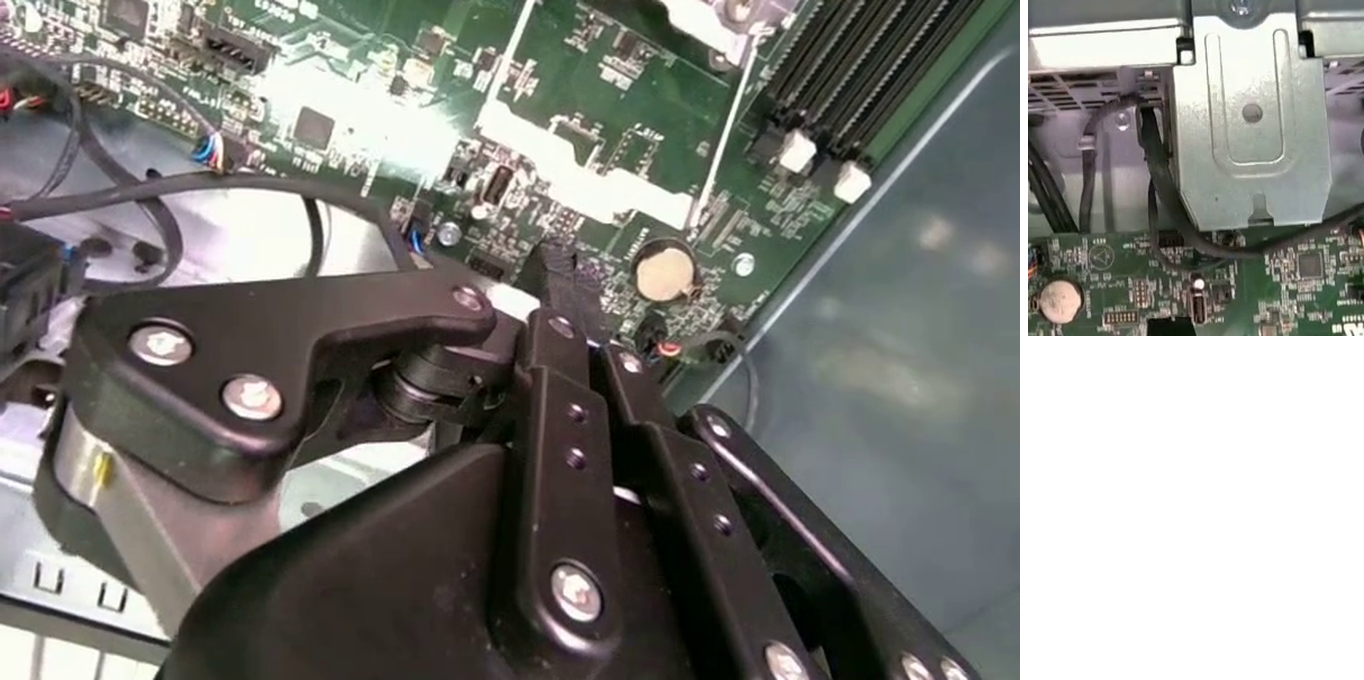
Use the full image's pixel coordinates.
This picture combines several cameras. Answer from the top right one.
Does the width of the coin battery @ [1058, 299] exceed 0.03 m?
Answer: no
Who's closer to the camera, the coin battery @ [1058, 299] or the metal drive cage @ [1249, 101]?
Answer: the metal drive cage
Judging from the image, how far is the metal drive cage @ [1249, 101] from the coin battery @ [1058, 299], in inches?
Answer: around 5.3 in
